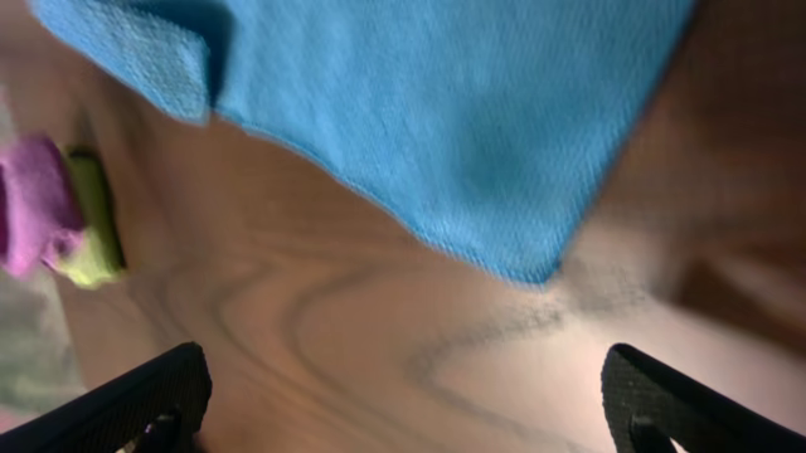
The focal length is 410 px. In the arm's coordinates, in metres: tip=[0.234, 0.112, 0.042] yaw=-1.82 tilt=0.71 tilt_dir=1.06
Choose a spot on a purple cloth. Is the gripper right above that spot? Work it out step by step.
Purple cloth: pixel (40, 220)
Spot straight below the gripper: (504, 299)
Gap right in the image ≈ -0.446 m
Gap up in the image ≈ -0.038 m, after correcting for the viewing angle (in raw pixels, the point is above the landing spot)
Image right, in the arm's axes = (cos(yaw), sin(yaw)) = (cos(-1.82), sin(-1.82)) = (-0.247, -0.969)
Image up, in the arm's axes = (-sin(yaw), cos(yaw)) = (0.969, -0.247)
Move = gap right × image right + gap up × image up = -0.446 × (-0.247, -0.969) + (-0.038) × (0.969, -0.247) = (0.073, 0.442) m
Target = tip + move = (0.234, 0.112) + (0.073, 0.442) = (0.307, 0.554) m
Distance to move = √(0.073² + 0.442²) = 0.448 m
Lined up (within 0.02 m)? 0.448 ≥ 0.02, so no
